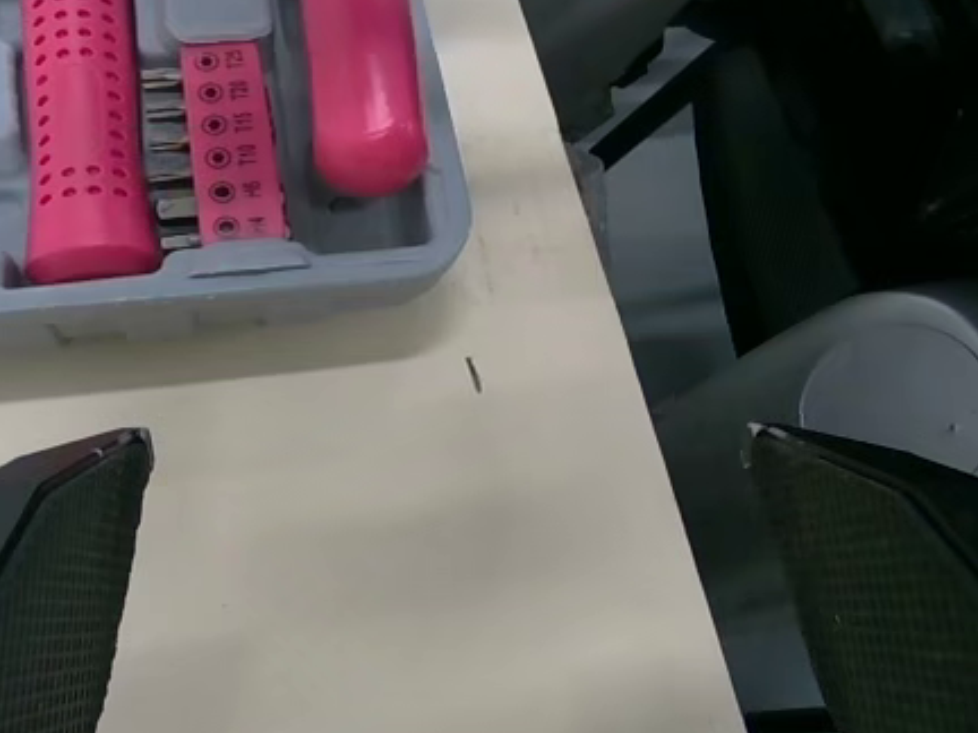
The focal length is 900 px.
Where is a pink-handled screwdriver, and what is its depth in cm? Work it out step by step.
Location: (91, 225)
Edges: (25, 59), (133, 56)
Size in the image = sqrt((133 - 25)^2 + (59 - 56)^2) = 108 px
Actual size ≈ 2.0 cm
Distance = focal length * actual size / size in the image = 900 * 2.0 / 108 = 16.7 cm
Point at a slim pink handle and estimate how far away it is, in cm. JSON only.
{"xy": [372, 150], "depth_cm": 14.5}
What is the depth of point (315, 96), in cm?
15.4
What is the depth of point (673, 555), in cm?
15.8
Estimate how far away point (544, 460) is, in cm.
16.1
